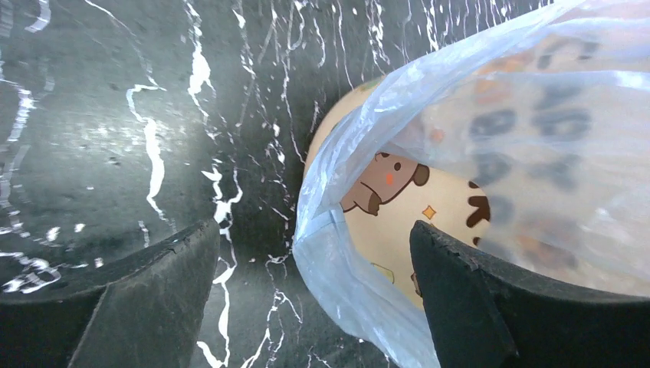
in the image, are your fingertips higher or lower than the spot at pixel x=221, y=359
Higher.
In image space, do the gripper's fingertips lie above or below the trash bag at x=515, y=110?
Below.
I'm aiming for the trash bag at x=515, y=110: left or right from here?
Right.
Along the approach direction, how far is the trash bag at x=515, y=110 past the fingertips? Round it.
3 centimetres.
